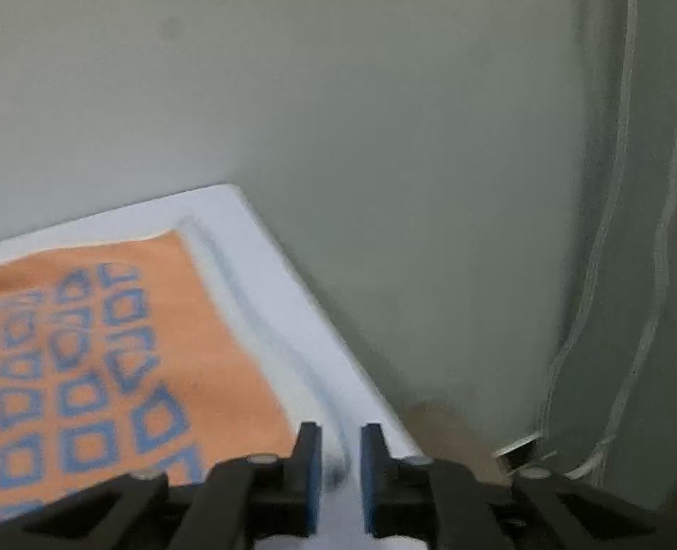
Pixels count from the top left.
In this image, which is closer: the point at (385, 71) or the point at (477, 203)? the point at (385, 71)
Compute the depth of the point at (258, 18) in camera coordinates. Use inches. 18.0 in
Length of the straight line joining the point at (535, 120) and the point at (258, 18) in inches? 14.5 in
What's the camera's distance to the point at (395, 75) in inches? 21.0 in
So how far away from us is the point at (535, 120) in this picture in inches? 24.6 in
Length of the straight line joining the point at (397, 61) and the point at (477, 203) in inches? 8.2 in
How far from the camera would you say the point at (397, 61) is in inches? 20.8 in
